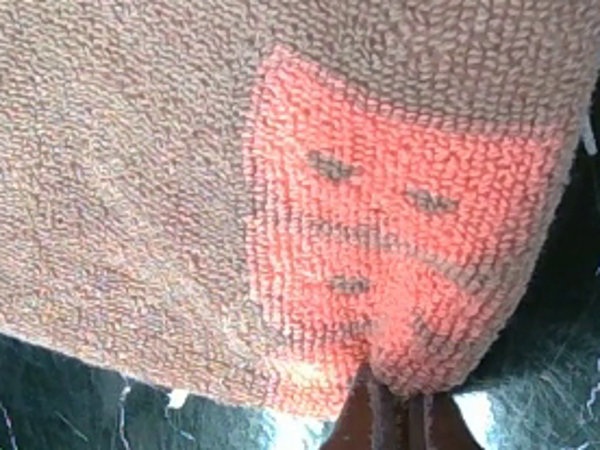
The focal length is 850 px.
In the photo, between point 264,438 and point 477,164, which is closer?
point 477,164

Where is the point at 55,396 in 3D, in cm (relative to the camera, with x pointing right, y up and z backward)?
(-5.9, -4.2, -21.4)

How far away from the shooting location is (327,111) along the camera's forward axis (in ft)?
0.377

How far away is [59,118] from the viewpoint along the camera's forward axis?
0.142m

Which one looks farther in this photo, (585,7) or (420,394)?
(420,394)

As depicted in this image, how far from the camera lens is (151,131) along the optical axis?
0.443ft

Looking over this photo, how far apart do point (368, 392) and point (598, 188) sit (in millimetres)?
46

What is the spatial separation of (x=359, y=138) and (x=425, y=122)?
10 millimetres

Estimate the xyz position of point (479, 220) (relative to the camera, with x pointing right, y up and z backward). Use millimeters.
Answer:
(24, 1, -112)

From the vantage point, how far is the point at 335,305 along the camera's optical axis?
0.435 ft

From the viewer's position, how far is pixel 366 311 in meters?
0.131

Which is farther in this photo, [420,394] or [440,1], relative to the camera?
[420,394]

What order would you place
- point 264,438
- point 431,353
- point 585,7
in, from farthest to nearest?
point 264,438 > point 431,353 > point 585,7

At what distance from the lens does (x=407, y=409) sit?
0.420ft

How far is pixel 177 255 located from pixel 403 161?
48 mm

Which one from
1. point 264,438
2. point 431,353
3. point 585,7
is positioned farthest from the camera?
point 264,438

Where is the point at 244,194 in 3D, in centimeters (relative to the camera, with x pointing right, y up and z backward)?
(-0.8, 0.4, -13.1)

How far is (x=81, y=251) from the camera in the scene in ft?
0.507

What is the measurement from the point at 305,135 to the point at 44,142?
0.050m

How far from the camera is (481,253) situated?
4.50 inches

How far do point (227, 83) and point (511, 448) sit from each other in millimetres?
80

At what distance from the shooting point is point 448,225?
0.114 metres
